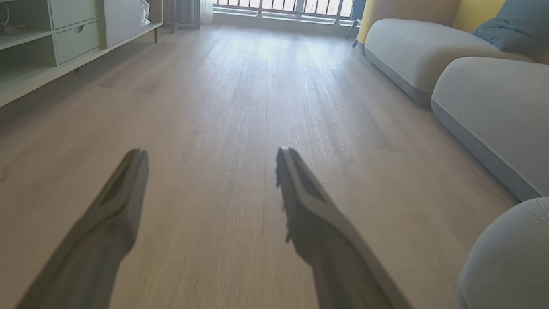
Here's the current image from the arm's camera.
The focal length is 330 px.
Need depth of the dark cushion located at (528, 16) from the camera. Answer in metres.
1.685 m
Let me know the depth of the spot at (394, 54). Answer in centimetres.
211.6 cm
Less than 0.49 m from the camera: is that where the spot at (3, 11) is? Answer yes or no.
No
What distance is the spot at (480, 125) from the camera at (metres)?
1.353 m
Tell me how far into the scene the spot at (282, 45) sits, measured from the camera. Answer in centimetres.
280.1 cm
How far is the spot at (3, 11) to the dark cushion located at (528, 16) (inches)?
90.7 in
